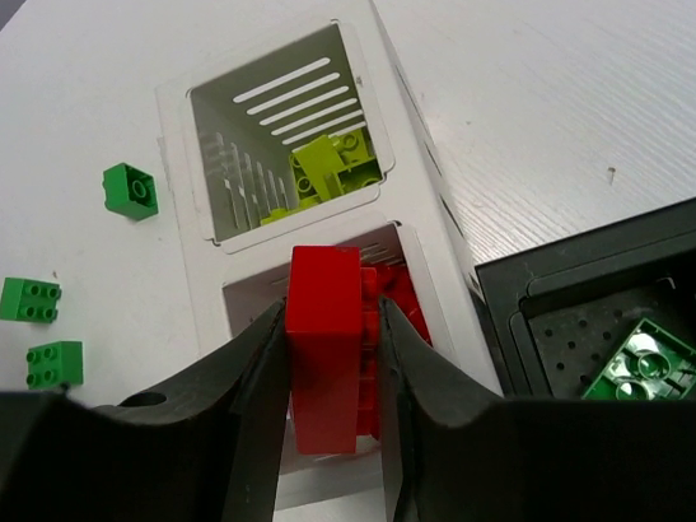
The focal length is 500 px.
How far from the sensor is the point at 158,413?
0.220 feet

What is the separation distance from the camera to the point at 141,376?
35.8 cm

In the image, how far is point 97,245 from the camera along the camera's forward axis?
0.394 metres

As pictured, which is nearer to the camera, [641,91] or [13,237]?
[641,91]

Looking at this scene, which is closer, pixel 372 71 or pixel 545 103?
pixel 372 71

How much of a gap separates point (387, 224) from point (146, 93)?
0.314 m

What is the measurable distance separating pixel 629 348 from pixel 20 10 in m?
0.585

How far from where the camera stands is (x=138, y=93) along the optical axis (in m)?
0.410

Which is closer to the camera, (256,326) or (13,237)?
(256,326)

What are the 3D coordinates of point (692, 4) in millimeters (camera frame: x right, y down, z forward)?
(202, -150, 283)

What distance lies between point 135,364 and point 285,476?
0.745 ft

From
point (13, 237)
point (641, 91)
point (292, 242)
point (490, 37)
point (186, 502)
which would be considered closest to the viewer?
point (186, 502)

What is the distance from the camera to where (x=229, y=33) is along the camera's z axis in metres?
0.390

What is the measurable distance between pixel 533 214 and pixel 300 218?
0.533ft

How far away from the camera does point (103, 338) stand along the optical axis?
37.5 cm

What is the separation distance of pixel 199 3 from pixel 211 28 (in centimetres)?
3.1

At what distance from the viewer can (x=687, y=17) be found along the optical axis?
28.3cm

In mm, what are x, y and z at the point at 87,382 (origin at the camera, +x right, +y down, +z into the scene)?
(-194, 90, 373)

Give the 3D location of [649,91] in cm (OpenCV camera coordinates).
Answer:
(17.5, -9.9, 28.3)

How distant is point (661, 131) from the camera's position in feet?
0.909

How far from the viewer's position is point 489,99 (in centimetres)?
31.3

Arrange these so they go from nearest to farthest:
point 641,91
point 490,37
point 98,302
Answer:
point 641,91 < point 490,37 < point 98,302

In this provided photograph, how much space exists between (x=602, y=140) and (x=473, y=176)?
2.99 inches
